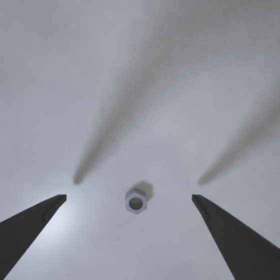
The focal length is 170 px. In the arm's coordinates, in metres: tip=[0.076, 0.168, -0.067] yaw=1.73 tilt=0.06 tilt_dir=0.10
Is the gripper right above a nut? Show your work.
Nut: at (134, 206)
Going straight down, the gripper lands at: (129, 196)
Offset right in the picture ≈ 0.003 m
Offset up in the picture ≈ -0.011 m
Picture right, in the arm's axes = (cos(yaw), sin(yaw)) = (cos(1.73), sin(1.73)) = (-0.159, 0.987)
Picture up, in the arm's axes = (-sin(yaw), cos(yaw)) = (-0.987, -0.159)
Move = offset right · picture right + offset up · picture up = 0.003 · (-0.159, 0.987) + (-0.011) · (-0.987, -0.159) = (0.010, 0.005) m
Goal = tip + move = (0.076, 0.168) + (0.010, 0.005) = (0.086, 0.173) m
Length of the move = √(0.010² + 0.005²) = 0.011 m
Lined up (within 0.02 m)? 0.011 < 0.02, so yes
